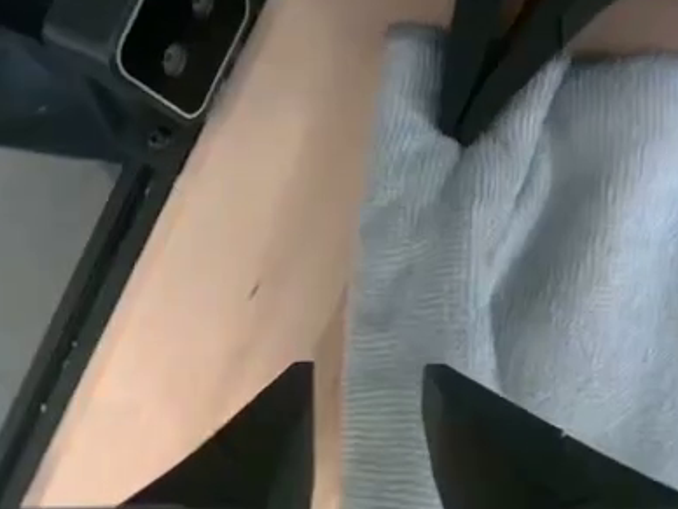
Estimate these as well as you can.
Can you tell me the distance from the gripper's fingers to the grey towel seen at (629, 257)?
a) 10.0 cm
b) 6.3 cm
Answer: a) 10.0 cm
